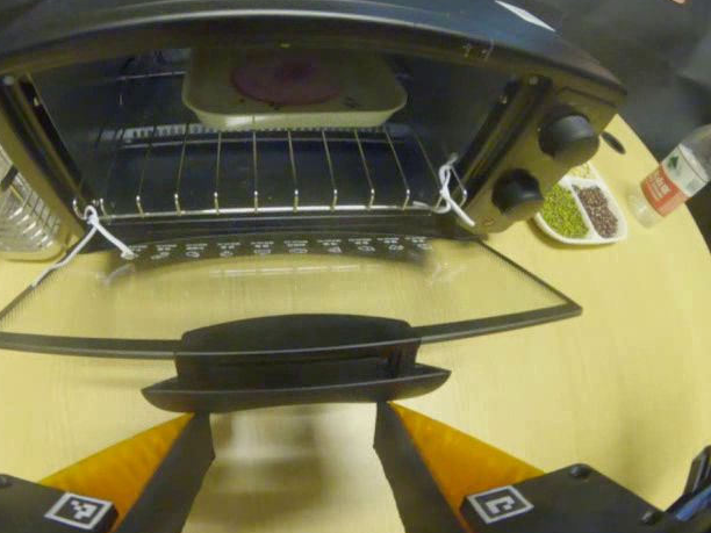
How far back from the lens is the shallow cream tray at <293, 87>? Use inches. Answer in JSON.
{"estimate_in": 9.4}

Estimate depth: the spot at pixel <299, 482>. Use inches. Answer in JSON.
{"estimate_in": 7.1}

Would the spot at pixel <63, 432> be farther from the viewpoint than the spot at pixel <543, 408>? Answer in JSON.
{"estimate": false}

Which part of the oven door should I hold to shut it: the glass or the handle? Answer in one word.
Handle

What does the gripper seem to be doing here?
It seems to be opening or closing the door of a small oven that has a tray of food inside.

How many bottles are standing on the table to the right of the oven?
Just one bottle

